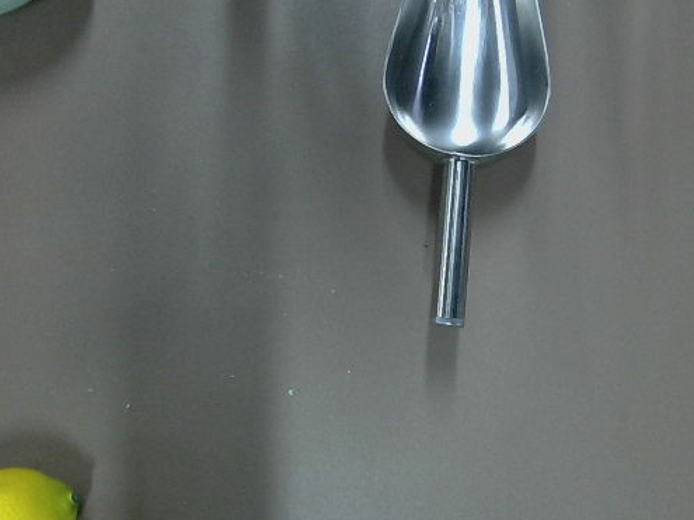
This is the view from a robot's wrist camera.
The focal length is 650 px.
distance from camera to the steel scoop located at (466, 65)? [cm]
38.5
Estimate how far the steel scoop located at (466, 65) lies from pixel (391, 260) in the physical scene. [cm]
12.6
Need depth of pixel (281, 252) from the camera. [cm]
40.2
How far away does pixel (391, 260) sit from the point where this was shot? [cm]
40.0
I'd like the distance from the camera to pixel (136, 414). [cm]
39.6
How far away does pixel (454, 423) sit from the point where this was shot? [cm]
39.1
